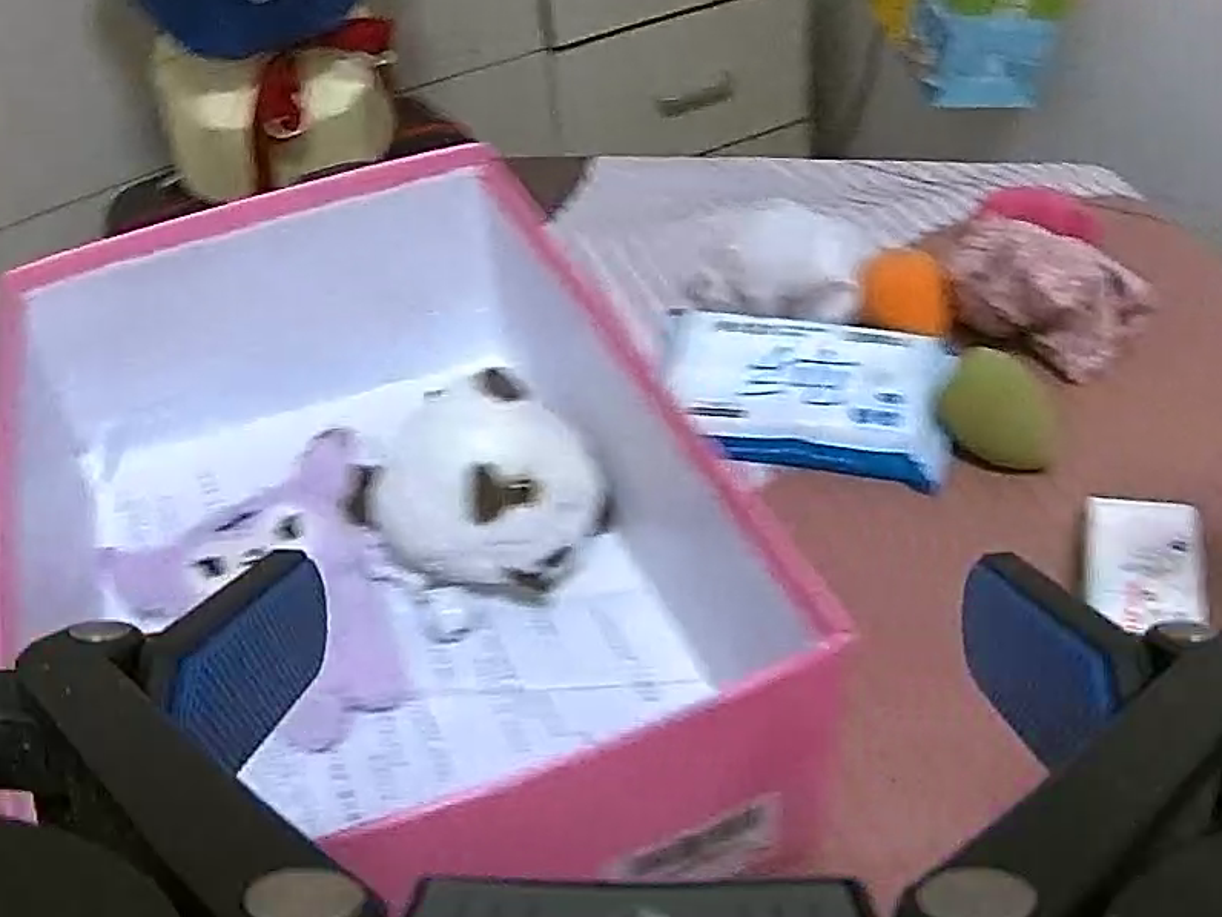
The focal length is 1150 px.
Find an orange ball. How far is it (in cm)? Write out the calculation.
Position in the image: (906, 291)
Endpoints: (858, 284), (954, 296)
Size in the image = √((954 − 858)² + (296 − 284)²) = 97 px
True size ≈ 4.3 cm
Depth = focal length × true size / size in the image = 1150 × 4.3 / 97 = 51.0 cm
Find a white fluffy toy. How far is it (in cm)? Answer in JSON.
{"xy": [783, 252], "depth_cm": 49.2}
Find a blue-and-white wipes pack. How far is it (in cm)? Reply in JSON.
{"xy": [814, 398], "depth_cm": 45.5}
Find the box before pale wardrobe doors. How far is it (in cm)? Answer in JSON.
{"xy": [620, 794], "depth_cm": 24.1}
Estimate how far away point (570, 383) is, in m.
0.42
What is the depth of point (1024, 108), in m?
0.97
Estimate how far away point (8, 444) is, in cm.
33.0
